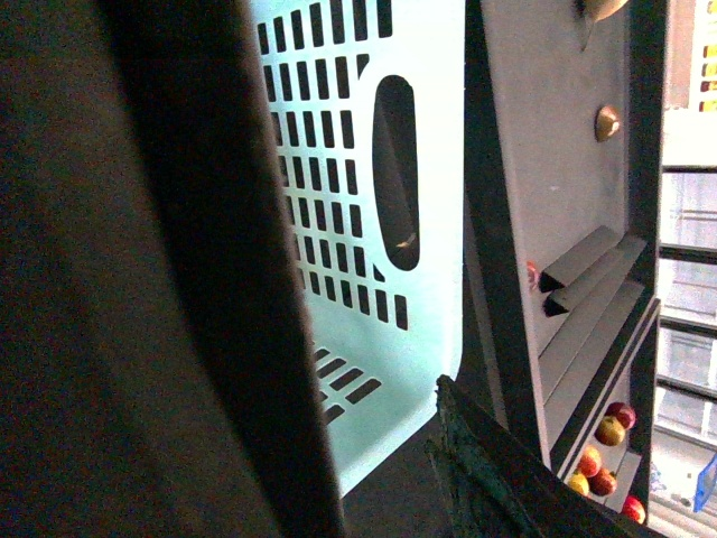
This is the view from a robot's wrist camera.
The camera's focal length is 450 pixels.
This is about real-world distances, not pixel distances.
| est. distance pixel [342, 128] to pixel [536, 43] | 22.3 inches |
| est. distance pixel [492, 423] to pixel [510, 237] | 21.8 inches |
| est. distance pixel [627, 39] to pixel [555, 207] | 19.3 inches |
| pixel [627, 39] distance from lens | 39.5 inches |
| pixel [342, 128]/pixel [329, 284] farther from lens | pixel [329, 284] |
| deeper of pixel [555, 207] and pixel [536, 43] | pixel [555, 207] |
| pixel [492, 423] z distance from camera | 3.2 inches |
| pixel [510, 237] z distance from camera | 23.6 inches |
